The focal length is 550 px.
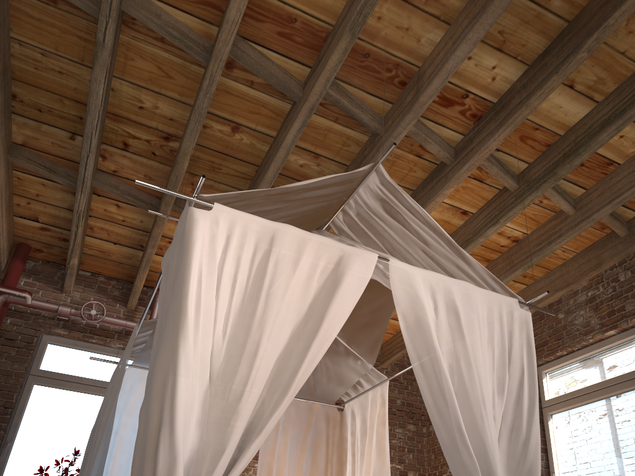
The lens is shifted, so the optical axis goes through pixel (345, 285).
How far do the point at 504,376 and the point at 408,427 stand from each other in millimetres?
3960

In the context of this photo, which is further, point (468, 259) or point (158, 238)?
point (158, 238)

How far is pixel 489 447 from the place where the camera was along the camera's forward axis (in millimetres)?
2358

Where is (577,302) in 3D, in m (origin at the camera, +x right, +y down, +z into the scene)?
(2.08, 0.15, 4.90)

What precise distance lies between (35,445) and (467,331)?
4053 mm

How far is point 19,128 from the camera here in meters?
3.87

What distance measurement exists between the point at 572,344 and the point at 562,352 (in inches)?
5.3

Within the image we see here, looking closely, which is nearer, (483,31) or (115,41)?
(483,31)

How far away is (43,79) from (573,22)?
325 cm

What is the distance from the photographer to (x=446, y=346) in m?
2.55

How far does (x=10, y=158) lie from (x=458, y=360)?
3.53m

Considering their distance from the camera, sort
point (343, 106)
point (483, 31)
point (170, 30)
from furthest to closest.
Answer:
1. point (343, 106)
2. point (170, 30)
3. point (483, 31)

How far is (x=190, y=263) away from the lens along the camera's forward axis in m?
2.05

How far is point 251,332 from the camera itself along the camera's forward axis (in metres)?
2.09

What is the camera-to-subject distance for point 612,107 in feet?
11.3

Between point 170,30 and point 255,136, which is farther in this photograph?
point 255,136

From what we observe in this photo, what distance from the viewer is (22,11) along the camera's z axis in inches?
123

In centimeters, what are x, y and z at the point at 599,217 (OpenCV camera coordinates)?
(192, -51, 413)

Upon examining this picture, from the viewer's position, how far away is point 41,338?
5100 millimetres

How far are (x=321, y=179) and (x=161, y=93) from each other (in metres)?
1.64

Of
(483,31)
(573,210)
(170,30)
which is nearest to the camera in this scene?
(483,31)

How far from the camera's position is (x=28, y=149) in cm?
404

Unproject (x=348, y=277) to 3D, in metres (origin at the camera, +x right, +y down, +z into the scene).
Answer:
(0.02, -0.03, 2.39)
